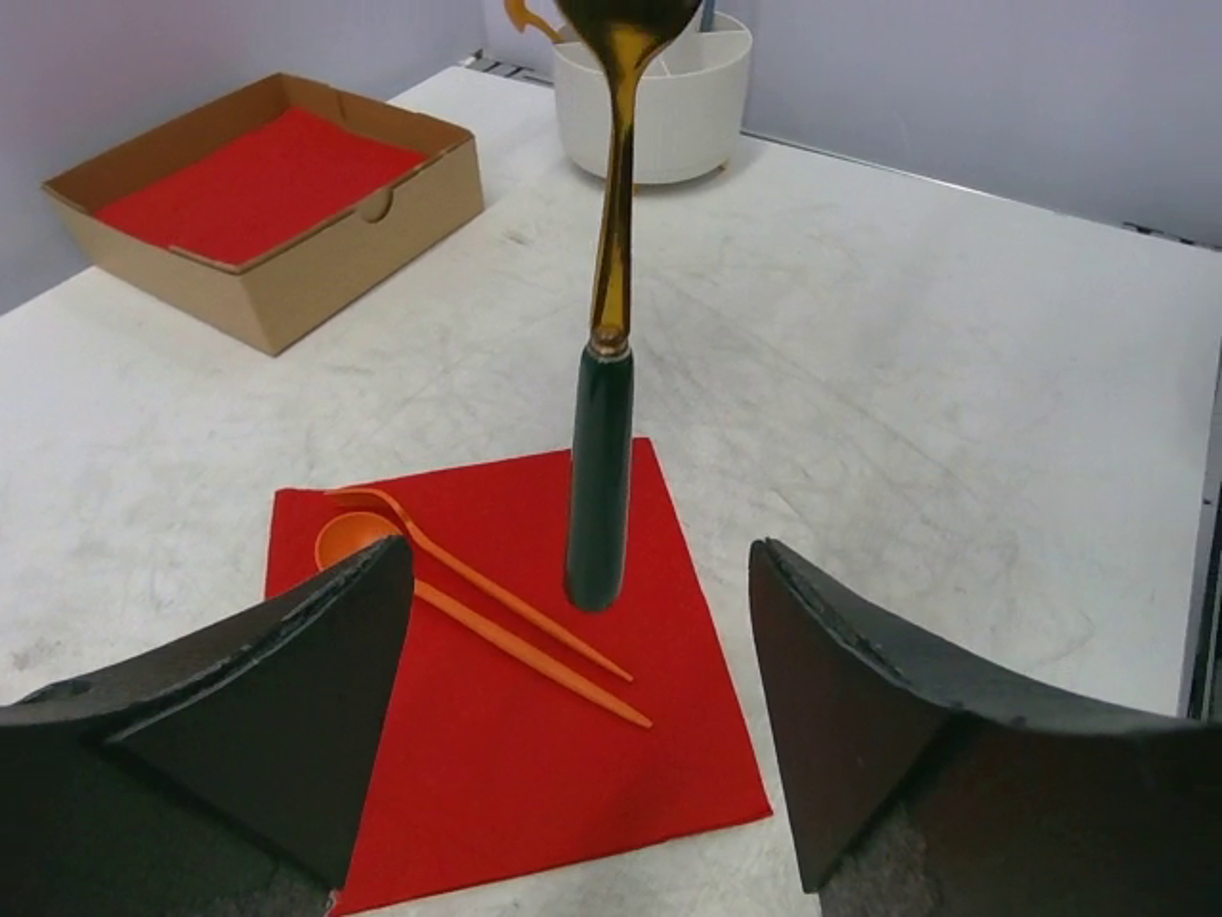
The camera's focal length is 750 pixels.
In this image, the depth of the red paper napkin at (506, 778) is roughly twelve inches.
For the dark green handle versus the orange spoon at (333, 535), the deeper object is the orange spoon.
